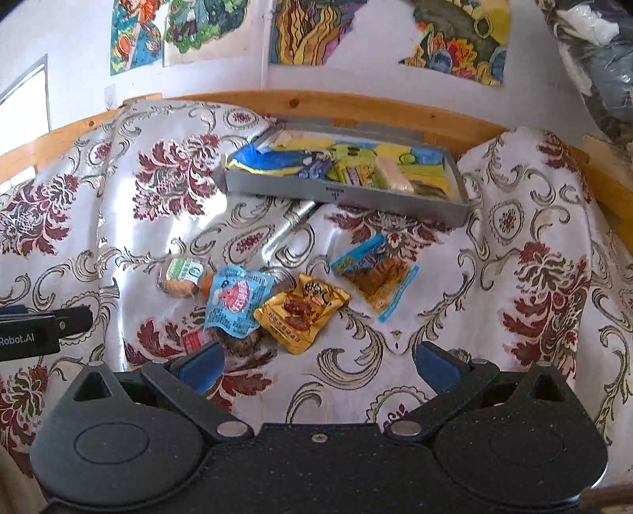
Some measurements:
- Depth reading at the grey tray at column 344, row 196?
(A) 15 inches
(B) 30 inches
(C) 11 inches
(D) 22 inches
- A
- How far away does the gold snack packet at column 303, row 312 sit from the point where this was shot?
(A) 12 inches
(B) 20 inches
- A
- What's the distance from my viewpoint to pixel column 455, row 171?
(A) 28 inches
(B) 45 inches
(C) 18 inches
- C
